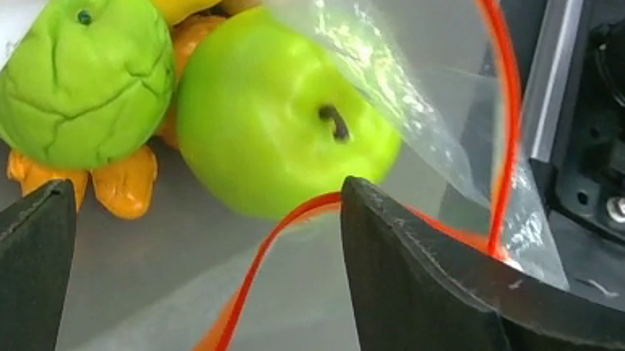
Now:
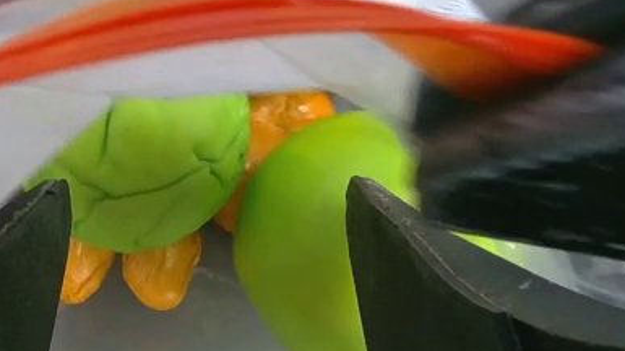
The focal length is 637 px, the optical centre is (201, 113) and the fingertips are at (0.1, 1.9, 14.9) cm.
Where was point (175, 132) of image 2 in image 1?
[107, 55]
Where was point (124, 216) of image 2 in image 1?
[81, 134]
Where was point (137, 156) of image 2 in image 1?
[82, 81]
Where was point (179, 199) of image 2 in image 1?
[122, 110]
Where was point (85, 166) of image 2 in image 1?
[43, 96]
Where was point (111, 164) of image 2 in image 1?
[63, 91]
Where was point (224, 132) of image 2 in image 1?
[149, 51]
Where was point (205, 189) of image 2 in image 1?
[142, 100]
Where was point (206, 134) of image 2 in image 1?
[133, 53]
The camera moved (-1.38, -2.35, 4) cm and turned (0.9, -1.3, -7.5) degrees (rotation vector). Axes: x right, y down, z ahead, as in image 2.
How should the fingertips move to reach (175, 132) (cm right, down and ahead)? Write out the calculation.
Same point in image 1: (107, 55)
Lens distortion: small
Corrected for the turn = (107, 55) rotated by (-0.9, 1.3, 7.5) degrees = (129, 54)
Shift in y = 54 - 132 = -78 px
Pixels from centre = 54 - 113 = -59 px
Depth = (focal length × move down - pixels from centre × move ahead) / shift = (637 × (-2.35) - (-59) × 4) / (-78) = (-1496.95 - (-236)) / (-78) = -1260.95 / (-78) = 16.2 cm
Right of the camera = (x - centre x) × depth / focal length = (175 - 201) × 16.2 / 637 = -0.7 cm
Down from the camera = (y - centre y) × depth / focal length = (132 - 113) × 16.2 / 637 = 0.5 cm
From the fingertips = (right, down, depth) - fingertips = (-0.7, 0.5, 16.2) - (0.1, 1.9, 14.9) = (-0.8, -1.4, 1.3) cm
Would the fingertips close on that exact spot? no
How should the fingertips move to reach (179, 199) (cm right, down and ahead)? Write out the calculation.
Same point in image 1: (122, 110)
Lens distortion: small
Corrected for the turn = (122, 110) rotated by (-0.9, 1.3, 7.5) degrees = (137, 111)
Shift in y = 111 - 199 = -88 px
Pixels from centre = 111 - 113 = -2 px
Depth = (focal length × move down - pixels from centre × move ahead) / shift = (637 × (-2.35) - (-2) × 4) / (-88) = (-1496.95 - (-8)) / (-88) = -1488.95 / (-88) = 16.9 cm
Right of the camera = (x - centre x) × depth / focal length = (179 - 201) × 16.9 / 637 = -0.6 cm
Down from the camera = (y - centre y) × depth / focal length = (199 - 113) × 16.9 / 637 = 2.3 cm
From the fingertips = (right, down, depth) - fingertips = (-0.6, 2.3, 16.9) - (0.1, 1.9, 14.9) = (-0.7, 0.4, 2.0) cm
Would the fingertips close on that exact spot? maybe
